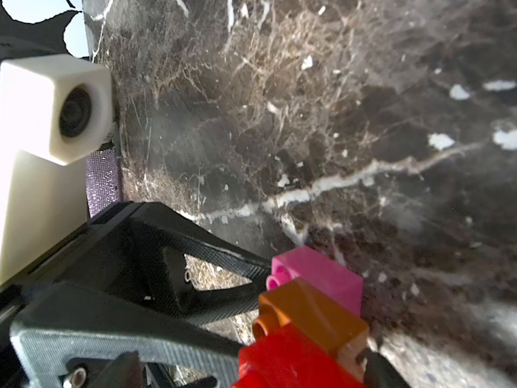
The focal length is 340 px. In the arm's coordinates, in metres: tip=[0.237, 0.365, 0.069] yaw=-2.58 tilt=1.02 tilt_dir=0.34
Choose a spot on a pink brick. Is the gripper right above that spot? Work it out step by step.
Pink brick: pixel (303, 263)
Spot straight below the gripper: (265, 354)
Gap right in the image ~ -0.024 m (measured parallel to the ground, though from here the point appears right of the landing spot)
Gap up in the image ~ 0.005 m
Image right, in the arm's axes = (cos(yaw), sin(yaw)) = (cos(-2.58), sin(-2.58)) = (-0.846, -0.533)
Image up, in the arm's axes = (-sin(yaw), cos(yaw)) = (0.533, -0.846)
Move = gap right * image right + gap up * image up = -0.024 * (-0.846, -0.533) + 0.005 * (0.533, -0.846) = (0.023, 0.009) m
Goal = tip + move = (0.237, 0.365) + (0.023, 0.009) = (0.260, 0.374) m
Length of the move = sqrt(0.023**2 + 0.009**2) = 0.025 m
Lined up (within 0.02 m)? 0.025 >= 0.02, so no
